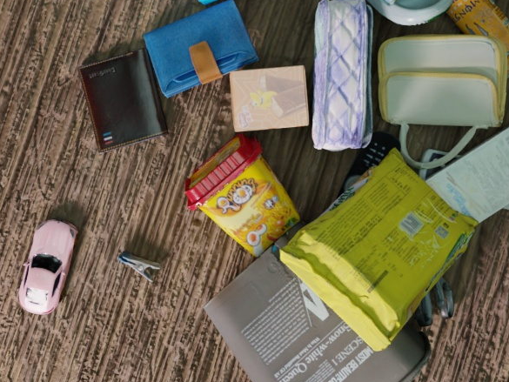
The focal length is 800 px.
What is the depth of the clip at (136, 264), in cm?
104.9
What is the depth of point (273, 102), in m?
0.996
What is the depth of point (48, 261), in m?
1.020
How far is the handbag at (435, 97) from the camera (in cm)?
103.7
